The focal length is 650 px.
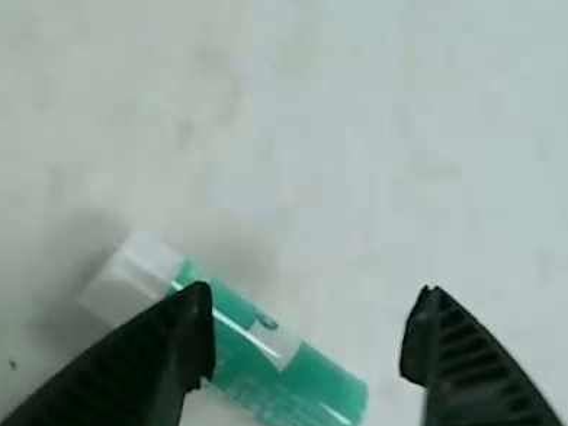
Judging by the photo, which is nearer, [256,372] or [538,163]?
[256,372]

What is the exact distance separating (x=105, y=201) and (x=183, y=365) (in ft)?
0.192

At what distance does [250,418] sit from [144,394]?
64 millimetres

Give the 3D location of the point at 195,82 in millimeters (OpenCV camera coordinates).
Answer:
(-24, -35, 177)

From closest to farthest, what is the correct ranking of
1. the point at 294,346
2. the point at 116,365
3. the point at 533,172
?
the point at 116,365 → the point at 294,346 → the point at 533,172

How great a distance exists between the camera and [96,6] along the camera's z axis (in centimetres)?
17.2

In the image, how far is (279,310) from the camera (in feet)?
0.564

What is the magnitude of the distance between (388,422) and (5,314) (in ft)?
0.331

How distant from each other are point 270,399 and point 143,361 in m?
0.046

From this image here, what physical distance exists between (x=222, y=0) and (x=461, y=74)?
0.079m

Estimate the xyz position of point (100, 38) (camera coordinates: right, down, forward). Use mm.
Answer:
(-47, -45, 170)

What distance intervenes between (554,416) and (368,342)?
0.081m

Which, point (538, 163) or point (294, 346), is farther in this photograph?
point (538, 163)

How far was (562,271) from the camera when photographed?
0.671 ft

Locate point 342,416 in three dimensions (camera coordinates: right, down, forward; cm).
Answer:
(1.3, 4.7, 14.9)

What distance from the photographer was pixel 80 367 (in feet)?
0.342

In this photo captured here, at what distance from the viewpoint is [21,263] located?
0.497 ft

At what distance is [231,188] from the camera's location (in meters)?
0.174

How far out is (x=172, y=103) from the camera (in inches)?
6.81

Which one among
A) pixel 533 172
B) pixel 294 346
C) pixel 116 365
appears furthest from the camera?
pixel 533 172

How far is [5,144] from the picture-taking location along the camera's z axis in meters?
0.156

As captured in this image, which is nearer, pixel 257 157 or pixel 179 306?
pixel 179 306

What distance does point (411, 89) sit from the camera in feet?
0.666
